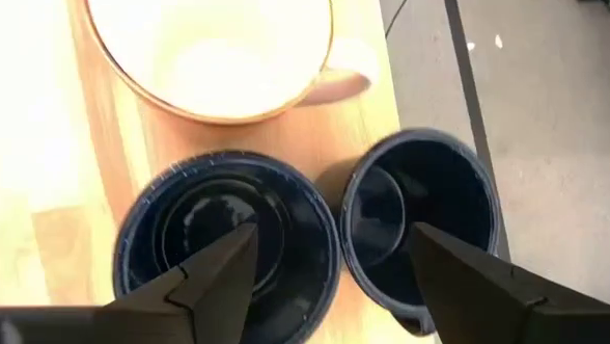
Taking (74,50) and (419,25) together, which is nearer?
(74,50)

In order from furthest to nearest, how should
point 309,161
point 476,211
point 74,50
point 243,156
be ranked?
point 74,50
point 309,161
point 476,211
point 243,156

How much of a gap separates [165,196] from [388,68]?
0.716 feet

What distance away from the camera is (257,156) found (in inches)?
6.18

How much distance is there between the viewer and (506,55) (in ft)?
5.22

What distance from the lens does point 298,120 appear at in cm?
26.6

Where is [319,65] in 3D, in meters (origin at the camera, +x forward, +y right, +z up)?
(0.140, 0.006, 0.043)

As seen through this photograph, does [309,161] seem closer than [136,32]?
No

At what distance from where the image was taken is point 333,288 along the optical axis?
0.17 m

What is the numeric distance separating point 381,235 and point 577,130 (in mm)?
1958

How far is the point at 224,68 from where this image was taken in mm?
130

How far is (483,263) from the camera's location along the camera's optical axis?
76 millimetres

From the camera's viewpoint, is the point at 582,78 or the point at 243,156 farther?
the point at 582,78

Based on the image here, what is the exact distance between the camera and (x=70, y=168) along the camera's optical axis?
13.46 inches

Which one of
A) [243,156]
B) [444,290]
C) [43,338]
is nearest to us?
[43,338]

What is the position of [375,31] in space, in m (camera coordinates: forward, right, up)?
(0.292, 0.060, 0.120)

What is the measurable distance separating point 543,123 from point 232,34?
1.92m

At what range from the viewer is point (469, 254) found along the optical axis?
8.1 centimetres

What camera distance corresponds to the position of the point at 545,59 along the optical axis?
1653 mm

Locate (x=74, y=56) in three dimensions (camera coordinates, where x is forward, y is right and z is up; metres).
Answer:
(0.351, -0.239, 0.119)

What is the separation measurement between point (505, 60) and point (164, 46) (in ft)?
6.03

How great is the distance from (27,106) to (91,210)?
0.390ft

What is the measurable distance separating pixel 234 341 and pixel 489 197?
176mm
